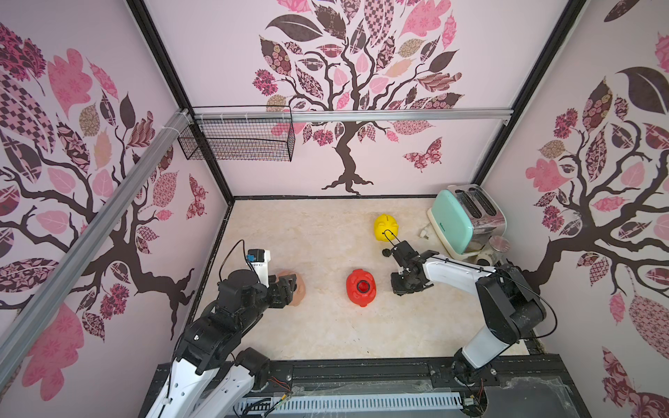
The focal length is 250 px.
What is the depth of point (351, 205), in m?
1.225
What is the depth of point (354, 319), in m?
0.867
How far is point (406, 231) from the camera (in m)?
1.094
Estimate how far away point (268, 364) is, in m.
0.684
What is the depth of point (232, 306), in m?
0.467
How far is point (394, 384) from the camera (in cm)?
74.0
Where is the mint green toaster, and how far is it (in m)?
(465, 219), 0.916 m
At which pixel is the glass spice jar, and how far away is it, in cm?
(492, 251), 88.4 cm
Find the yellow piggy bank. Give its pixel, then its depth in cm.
(386, 227), 101.7 cm
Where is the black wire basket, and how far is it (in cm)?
(228, 134), 96.5 cm
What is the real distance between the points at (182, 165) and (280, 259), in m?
0.480
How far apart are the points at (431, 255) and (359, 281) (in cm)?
27.1
